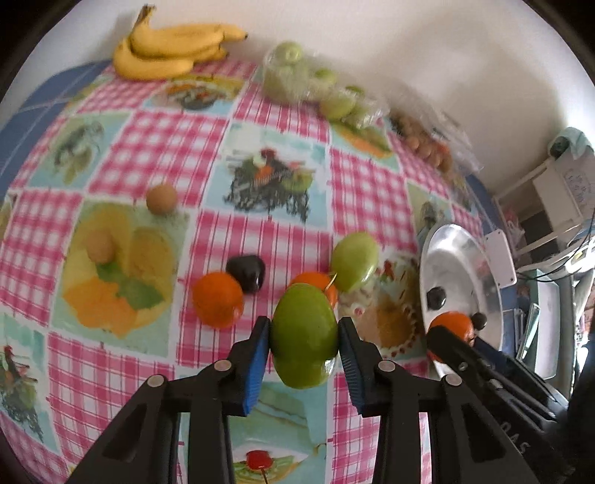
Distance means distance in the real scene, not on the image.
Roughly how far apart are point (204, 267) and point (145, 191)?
0.302 ft

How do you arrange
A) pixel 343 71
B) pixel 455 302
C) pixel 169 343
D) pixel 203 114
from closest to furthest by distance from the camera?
1. pixel 169 343
2. pixel 203 114
3. pixel 455 302
4. pixel 343 71

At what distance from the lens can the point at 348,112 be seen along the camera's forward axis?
0.262m

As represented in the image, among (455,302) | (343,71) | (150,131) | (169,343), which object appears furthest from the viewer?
(343,71)

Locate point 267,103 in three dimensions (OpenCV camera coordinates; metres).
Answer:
(-0.045, -0.213, 0.251)

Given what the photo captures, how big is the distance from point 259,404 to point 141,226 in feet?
0.545

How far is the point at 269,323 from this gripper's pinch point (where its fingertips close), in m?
0.020

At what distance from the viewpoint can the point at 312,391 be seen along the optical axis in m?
0.159

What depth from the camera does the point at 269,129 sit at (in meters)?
0.230

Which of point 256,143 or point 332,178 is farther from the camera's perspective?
point 332,178

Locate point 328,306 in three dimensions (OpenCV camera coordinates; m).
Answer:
(0.014, 0.023, 0.117)

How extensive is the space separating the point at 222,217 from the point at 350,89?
31.1 centimetres

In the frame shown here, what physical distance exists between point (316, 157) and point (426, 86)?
13.25 inches

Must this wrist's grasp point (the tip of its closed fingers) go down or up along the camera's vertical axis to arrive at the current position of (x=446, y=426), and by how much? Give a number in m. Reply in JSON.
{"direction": "down", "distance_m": 0.019}

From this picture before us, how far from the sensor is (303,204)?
8.45 inches

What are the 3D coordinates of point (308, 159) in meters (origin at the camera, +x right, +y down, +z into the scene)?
(0.008, -0.115, 0.237)

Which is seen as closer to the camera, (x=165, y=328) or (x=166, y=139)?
(x=165, y=328)

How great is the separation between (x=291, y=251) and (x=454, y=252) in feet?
0.835

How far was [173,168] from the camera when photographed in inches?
6.91

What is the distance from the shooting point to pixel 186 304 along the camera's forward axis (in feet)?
0.487

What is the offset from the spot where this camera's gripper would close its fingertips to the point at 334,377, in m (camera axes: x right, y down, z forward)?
(0.028, 0.060, 0.040)

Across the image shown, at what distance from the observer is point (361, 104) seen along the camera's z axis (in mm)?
244

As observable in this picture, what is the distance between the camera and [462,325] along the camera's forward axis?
127 millimetres

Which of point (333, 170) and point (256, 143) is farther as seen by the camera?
point (333, 170)

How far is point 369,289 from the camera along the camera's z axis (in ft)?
0.693

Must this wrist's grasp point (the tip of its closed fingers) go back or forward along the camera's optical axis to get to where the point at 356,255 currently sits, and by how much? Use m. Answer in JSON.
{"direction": "forward", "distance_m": 0.045}

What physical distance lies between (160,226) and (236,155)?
104mm
